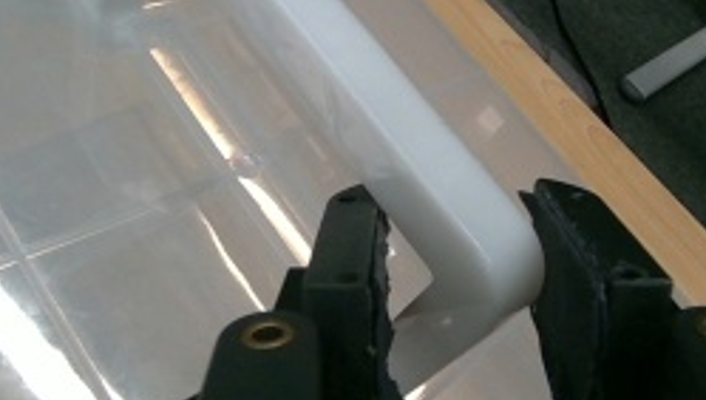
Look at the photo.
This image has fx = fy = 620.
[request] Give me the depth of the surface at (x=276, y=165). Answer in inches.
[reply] 13 in, roughly.
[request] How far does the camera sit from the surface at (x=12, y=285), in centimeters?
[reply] It's roughly 27 cm from the lens.
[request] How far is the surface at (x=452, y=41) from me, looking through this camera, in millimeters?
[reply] Maybe 430 mm.
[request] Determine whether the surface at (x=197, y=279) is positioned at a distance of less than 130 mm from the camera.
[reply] No.
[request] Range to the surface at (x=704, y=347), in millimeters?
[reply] It's about 63 mm away.
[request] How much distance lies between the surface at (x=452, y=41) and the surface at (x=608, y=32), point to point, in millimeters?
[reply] Close to 1200 mm.
